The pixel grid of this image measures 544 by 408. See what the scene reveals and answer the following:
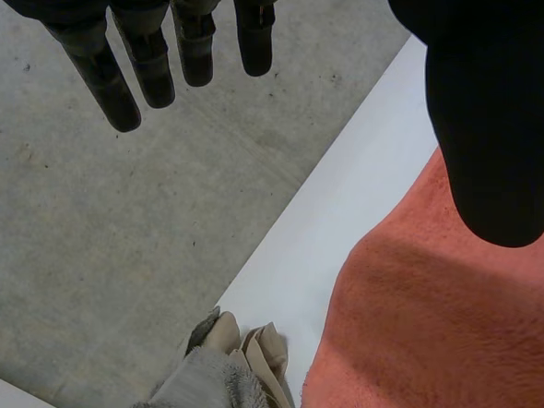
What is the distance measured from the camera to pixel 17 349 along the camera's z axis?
593mm

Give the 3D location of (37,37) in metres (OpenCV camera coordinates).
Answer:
(-0.382, -0.271, 0.582)

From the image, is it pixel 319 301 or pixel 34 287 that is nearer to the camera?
pixel 319 301

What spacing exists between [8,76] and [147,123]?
223mm

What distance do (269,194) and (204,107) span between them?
0.655ft

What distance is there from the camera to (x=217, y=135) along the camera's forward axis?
0.665 meters

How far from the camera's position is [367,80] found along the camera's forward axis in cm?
73.9

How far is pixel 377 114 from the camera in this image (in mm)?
600

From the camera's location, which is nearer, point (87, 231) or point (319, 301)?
point (319, 301)

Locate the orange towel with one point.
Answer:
(431,336)

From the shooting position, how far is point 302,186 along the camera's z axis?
69.4cm

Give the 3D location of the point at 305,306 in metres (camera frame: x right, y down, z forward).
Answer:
(0.036, 0.110, 0.388)

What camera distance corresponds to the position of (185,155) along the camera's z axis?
2.138 feet

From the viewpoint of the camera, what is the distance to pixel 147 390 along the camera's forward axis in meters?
0.651

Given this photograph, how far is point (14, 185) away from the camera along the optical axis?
582 mm

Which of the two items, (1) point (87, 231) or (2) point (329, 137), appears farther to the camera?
(2) point (329, 137)

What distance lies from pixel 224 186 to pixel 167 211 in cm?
11.3

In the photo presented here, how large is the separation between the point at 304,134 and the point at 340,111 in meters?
0.090
